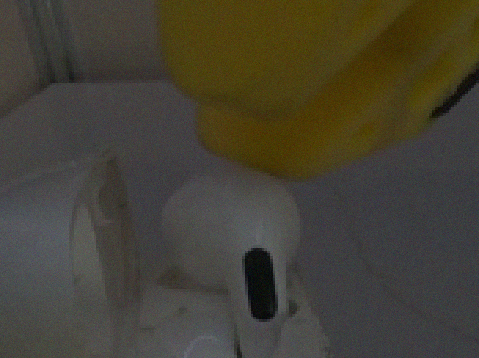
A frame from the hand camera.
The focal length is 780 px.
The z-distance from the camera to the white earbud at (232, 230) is 7.6 cm.
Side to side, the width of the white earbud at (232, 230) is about 1.2 cm.
